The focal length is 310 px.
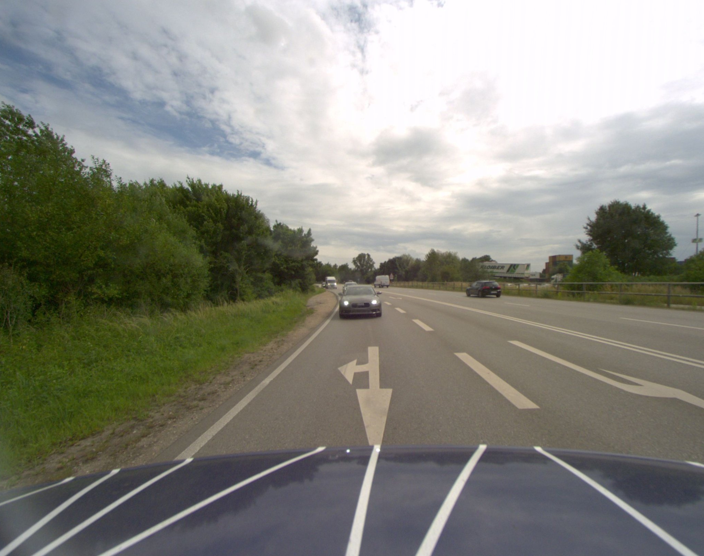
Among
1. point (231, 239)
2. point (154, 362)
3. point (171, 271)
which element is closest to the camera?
point (154, 362)

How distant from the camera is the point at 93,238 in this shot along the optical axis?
9628mm

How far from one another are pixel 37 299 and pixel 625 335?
15.6 meters

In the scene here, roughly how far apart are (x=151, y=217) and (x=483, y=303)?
18.4m

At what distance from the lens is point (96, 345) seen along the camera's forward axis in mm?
7852

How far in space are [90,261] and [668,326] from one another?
18.0 metres

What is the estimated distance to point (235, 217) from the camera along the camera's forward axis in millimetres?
24297

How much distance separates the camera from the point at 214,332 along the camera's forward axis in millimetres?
9900

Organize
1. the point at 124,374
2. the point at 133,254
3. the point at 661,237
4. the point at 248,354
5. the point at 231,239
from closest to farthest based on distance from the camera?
the point at 124,374, the point at 248,354, the point at 133,254, the point at 231,239, the point at 661,237

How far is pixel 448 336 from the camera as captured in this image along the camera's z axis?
8.95 meters

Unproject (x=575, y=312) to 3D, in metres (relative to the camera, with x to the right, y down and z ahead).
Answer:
(10.20, 1.58, 13.34)

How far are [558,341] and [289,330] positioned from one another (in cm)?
834

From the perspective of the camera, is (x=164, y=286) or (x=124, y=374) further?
(x=164, y=286)

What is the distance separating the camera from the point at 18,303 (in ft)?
25.2

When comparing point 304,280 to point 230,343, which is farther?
point 304,280

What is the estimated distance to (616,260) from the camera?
39.3 metres

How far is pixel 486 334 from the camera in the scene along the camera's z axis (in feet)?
29.0

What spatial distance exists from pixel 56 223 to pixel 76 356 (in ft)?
16.5

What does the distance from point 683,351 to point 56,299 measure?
17.8 m

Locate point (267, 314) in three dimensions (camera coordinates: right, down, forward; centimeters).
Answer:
(-424, 193, 1650)

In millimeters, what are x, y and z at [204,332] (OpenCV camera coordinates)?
(-4227, 1608, 9484)

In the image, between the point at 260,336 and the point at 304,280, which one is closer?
the point at 260,336

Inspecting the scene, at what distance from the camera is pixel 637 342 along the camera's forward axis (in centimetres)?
689
